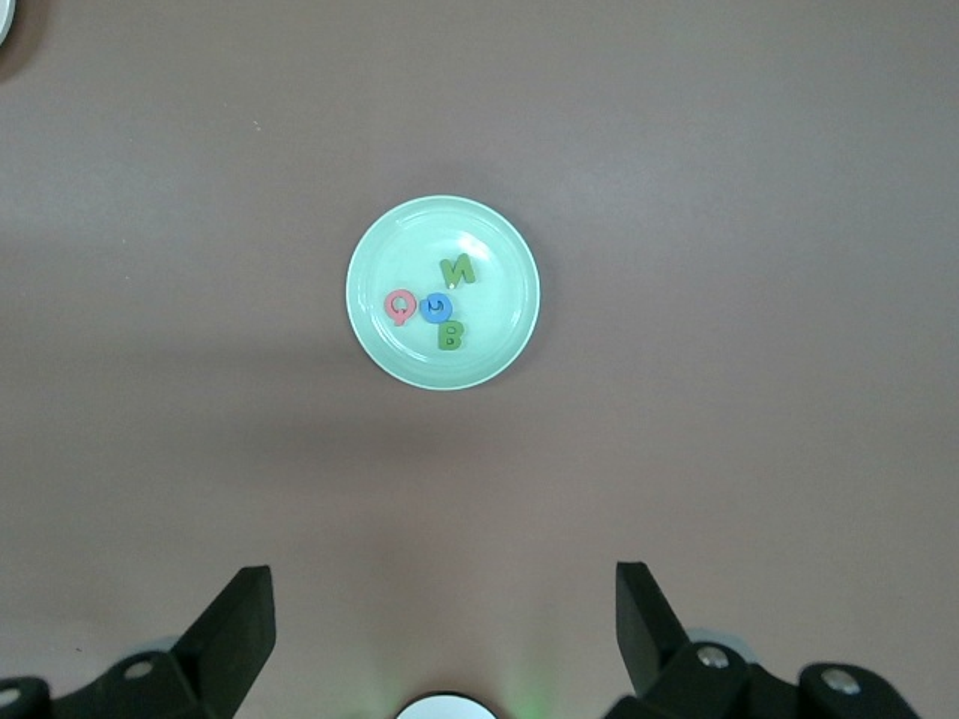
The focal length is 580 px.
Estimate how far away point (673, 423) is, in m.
0.63
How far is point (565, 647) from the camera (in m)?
0.68
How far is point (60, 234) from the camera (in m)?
0.62
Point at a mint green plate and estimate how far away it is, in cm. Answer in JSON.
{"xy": [441, 276], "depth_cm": 61.0}
